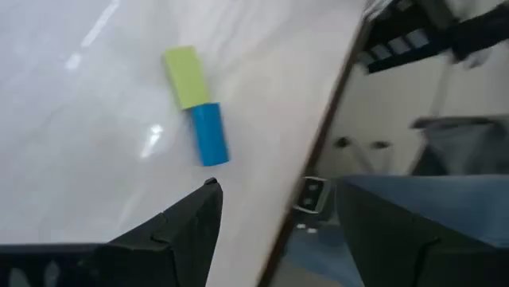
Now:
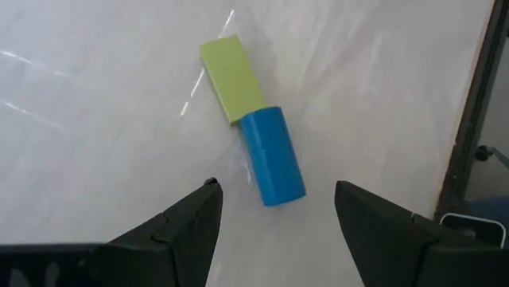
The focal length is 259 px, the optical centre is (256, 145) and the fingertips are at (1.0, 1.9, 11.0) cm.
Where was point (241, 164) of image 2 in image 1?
[188, 137]
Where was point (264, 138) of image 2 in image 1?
[207, 123]
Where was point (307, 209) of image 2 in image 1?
[228, 170]
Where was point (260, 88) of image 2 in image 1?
[205, 88]
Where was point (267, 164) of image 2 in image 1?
[207, 141]
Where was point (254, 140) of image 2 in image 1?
[200, 123]
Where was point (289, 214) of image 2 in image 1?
[216, 172]
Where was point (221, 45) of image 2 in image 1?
[181, 53]
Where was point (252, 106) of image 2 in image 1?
[199, 100]
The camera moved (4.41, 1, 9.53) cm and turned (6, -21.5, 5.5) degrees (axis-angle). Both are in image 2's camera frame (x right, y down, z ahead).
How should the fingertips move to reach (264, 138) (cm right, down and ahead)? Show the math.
Match in image 1: (207, 123)
Lens distortion: small
With the camera's turn undone = (207, 123) rotated by (-6, 21.5, -5.5) degrees = (305, 151)
Parallax in x = 305 - 264 = 41 px
Pixels from centre = 305 - 256 = 49 px
Depth = (focal length * move right - pixels from centre * move ahead) / parallax = (259 * 4.41 - 49 * 9.53) / 41 = (1142.19 - 466.97) / 41 = 675.22 / 41 = 16.5 cm
Right of the camera = (x - centre x) * depth / focal length = (264 - 256) * 16.5 / 259 = 0.5 cm
Down from the camera = (y - centre y) * depth / focal length = (138 - 145) * 16.5 / 259 = -0.4 cm
Offset = (right, down, depth) - fingertips = (0.5, -0.4, 16.5) - (1.0, 1.9, 11.0) = (-0.5, -2.3, 5.5) cm
If I closed now, would that point be between the fingertips? no
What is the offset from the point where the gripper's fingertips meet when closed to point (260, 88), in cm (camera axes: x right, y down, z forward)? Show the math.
Match in image 1: (205, 88)
Lens distortion: small
With the camera's turn undone = (205, 88) rotated by (-6, 21.5, -5.5) degrees = (299, 117)
Parallax in x = 299 - 260 = 39 px
Pixels from centre = 299 - 256 = 43 px
Depth = (focal length * move right - pixels from centre * move ahead) / parallax = (259 * 4.41 - 43 * 9.53) / 39 = (1142.19 - 409.79) / 39 = 732.4 / 39 = 18.8 cm
Right of the camera = (x - centre x) * depth / focal length = (260 - 256) * 18.8 / 259 = 0.3 cm
Down from the camera = (y - centre y) * depth / focal length = (88 - 145) * 18.8 / 259 = -4.1 cm
Offset = (right, down, depth) - fingertips = (0.3, -4.1, 18.8) - (1.0, 1.9, 11.0) = (-0.7, -6.0, 7.8) cm
If I closed now, would that point be between the fingertips? no
